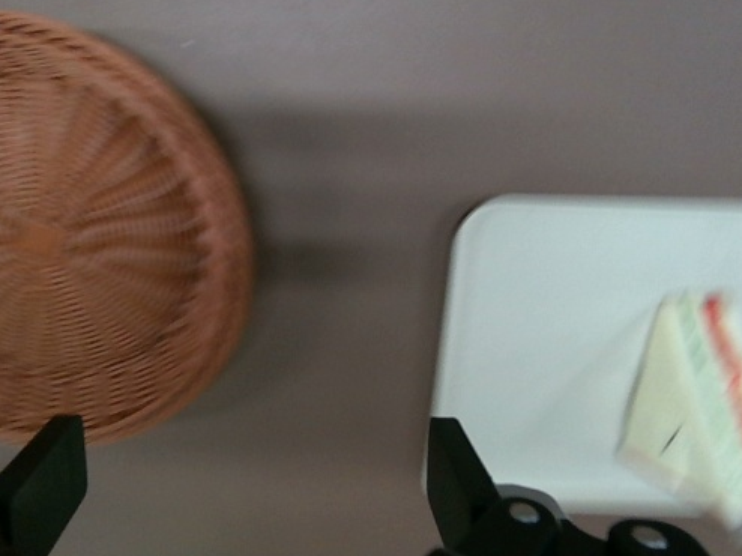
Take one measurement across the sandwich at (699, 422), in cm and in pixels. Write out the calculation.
Actual span ≈ 14.6 cm
Endpoints: (699, 293), (699, 505)
Apparent span = 505 − 293 = 212 px
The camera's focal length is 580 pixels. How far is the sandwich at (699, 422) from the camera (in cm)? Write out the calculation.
Distance from the camera = focal length × actual span / apparent span = 580 × 14.6 / 212 = 39.9 cm
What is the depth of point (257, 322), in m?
0.442
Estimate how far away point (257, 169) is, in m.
0.402
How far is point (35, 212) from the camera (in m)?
0.405
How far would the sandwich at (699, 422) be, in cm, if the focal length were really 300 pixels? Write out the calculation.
Distance from the camera = focal length × actual span / apparent span = 300 × 14.6 / 212 = 20.7 cm
